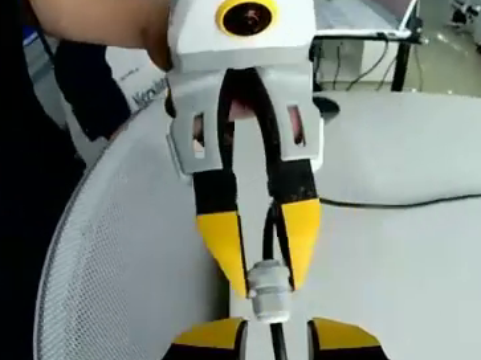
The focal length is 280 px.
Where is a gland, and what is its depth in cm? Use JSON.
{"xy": [268, 291], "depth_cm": 13.2}
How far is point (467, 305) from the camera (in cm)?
25.7
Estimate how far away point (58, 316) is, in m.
0.156
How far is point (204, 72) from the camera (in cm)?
15.0
